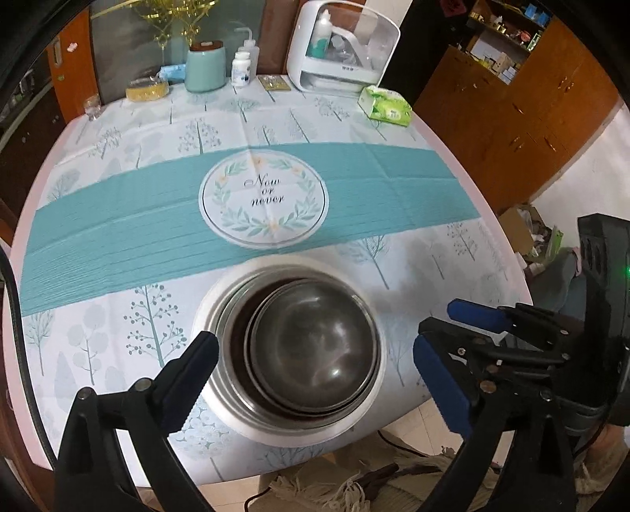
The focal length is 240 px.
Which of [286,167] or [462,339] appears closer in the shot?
[462,339]

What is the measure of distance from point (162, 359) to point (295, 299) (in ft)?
0.590

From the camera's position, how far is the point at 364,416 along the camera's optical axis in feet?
0.827

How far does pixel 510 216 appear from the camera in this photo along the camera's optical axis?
1184 millimetres

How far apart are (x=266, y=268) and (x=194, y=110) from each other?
0.438m

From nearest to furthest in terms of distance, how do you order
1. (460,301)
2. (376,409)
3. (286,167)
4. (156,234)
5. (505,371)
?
(505,371)
(460,301)
(376,409)
(156,234)
(286,167)

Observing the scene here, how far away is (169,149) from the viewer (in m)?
0.354

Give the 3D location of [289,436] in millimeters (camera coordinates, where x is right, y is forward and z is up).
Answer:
(-25, 210, -180)

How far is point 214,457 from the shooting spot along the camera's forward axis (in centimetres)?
19.1

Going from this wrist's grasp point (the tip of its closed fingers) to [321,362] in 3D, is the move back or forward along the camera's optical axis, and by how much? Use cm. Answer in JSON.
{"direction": "forward", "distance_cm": 6.3}

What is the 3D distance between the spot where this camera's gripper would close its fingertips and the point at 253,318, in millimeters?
76

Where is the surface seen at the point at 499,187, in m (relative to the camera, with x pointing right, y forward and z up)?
(1.409, 1.356, 0.598)

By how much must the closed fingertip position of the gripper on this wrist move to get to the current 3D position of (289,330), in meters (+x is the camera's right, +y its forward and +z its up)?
(-0.019, 0.064, -0.017)

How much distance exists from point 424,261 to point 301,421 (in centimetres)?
31.2

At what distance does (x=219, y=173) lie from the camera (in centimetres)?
35.2

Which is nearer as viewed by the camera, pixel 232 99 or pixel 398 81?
pixel 232 99

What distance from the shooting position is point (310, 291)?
0.206 meters

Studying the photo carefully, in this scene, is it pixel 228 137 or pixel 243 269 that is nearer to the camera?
pixel 243 269

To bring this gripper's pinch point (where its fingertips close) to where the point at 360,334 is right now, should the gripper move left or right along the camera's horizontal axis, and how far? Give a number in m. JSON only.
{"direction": "right", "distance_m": 0.042}

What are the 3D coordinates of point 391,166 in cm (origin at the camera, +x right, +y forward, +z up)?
(16.5, 46.5, 21.2)

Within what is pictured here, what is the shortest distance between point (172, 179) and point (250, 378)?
329 millimetres

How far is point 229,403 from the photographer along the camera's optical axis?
216 mm

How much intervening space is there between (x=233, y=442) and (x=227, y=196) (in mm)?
330

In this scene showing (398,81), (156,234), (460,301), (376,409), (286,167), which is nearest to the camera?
(460,301)

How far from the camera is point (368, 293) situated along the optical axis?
1.065ft

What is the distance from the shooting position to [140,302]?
244 millimetres

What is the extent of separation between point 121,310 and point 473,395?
0.343 metres
